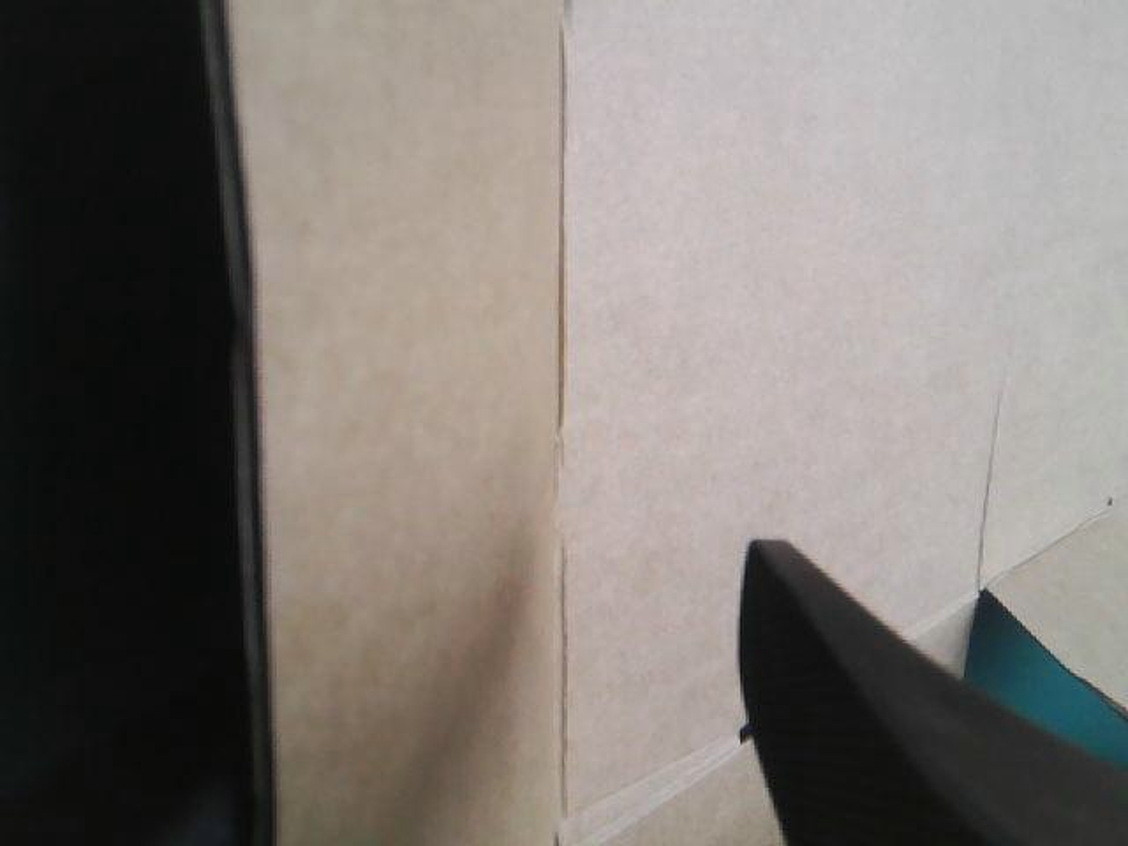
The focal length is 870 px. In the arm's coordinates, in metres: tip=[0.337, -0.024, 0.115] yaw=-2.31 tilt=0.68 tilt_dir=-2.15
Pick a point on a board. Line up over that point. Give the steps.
Board: pixel (776, 265)
Spot straight below the gripper: (401, 509)
Error right in the picture ≈ 0.101 m
Error up in the picture ≈ 0.034 m
Picture right, in the arm's axes = (cos(yaw), sin(yaw)) = (cos(-2.31), sin(-2.31)) = (-0.674, -0.739)
Picture up, in the arm's axes = (-sin(yaw), cos(yaw)) = (0.739, -0.674)
Move = error right × picture right + error up × picture up = 0.101 × (-0.674, -0.739) + 0.034 × (0.739, -0.674) = (-0.043, -0.098) m
Goal = tip + move = (0.337, -0.024) + (-0.043, -0.098) = (0.294, -0.122) m
Length of the move = √((-0.043)² + (-0.098)²) = 0.107 m
Lined up already (within 0.02 m)? 0.107 ≥ 0.02, so no
